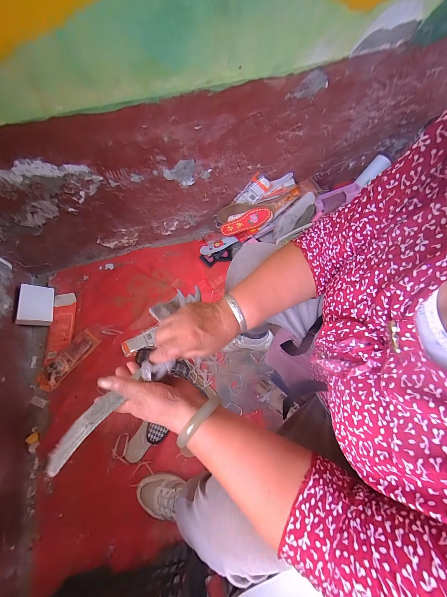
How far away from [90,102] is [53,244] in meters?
0.538

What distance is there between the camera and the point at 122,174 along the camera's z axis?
0.754 metres

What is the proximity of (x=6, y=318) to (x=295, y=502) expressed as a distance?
3.299ft

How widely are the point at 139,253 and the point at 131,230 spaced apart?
0.362ft

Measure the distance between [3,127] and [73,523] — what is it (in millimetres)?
1047

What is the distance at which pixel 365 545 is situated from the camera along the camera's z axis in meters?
0.192

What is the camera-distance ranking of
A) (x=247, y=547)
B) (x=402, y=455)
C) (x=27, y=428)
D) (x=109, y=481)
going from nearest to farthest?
(x=402, y=455) → (x=247, y=547) → (x=109, y=481) → (x=27, y=428)

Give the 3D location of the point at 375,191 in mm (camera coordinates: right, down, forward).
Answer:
(161, -113, 240)

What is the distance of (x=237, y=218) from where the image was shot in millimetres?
953

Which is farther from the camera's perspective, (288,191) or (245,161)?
(288,191)

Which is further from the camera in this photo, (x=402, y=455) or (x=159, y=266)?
(x=159, y=266)

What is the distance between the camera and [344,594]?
0.191 meters

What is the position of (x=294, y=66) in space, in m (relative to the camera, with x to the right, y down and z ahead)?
(0.208, -0.680, 0.664)

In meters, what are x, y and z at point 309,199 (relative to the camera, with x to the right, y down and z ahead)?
(0.366, -0.417, 0.959)

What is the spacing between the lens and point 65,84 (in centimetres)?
53.1

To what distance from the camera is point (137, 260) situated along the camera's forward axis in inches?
39.58

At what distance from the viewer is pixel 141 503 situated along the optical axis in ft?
1.984

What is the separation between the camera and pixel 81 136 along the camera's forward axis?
0.636m

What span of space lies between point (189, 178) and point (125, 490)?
1.015 meters

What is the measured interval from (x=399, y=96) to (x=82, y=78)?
1.067 m

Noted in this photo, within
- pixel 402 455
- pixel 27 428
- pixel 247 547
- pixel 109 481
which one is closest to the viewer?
pixel 402 455

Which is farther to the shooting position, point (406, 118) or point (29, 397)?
point (406, 118)

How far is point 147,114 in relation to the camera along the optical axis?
0.632m
